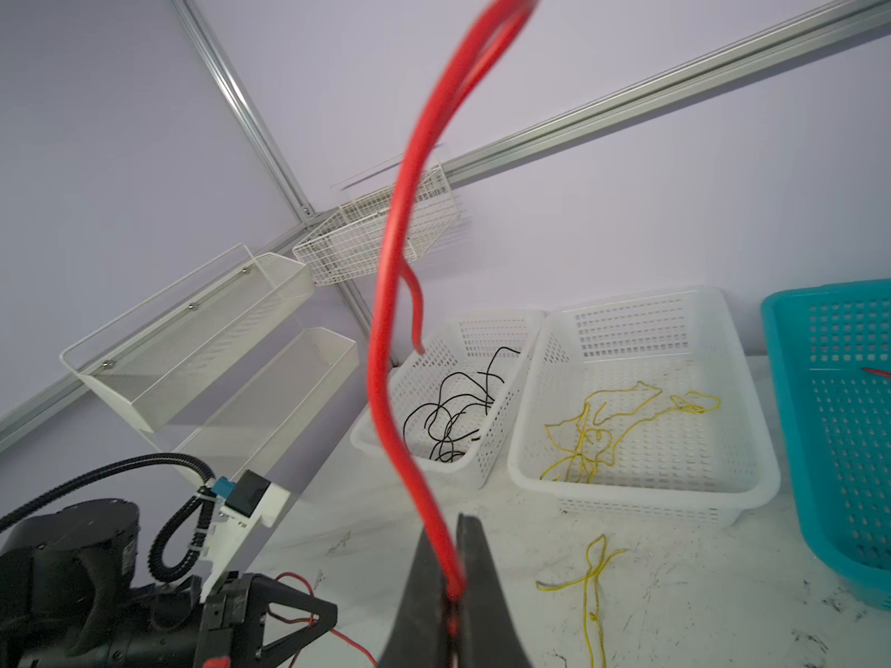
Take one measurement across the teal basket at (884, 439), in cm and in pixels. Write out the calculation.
Actual size ≈ 33.3 cm
Opposite edges: (875, 281), (875, 606)
Apparent size = 606 - 281 = 325 px
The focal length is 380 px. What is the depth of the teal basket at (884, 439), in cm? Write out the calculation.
Depth = focal length * actual size / apparent size = 380 * 33.3 / 325 = 38.9 cm
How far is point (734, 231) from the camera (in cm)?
50.9
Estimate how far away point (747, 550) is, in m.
0.389
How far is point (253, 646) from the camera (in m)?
0.294
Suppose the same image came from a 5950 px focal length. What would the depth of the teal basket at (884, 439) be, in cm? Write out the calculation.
Depth = focal length * actual size / apparent size = 5950 * 33.3 / 325 = 609.6 cm
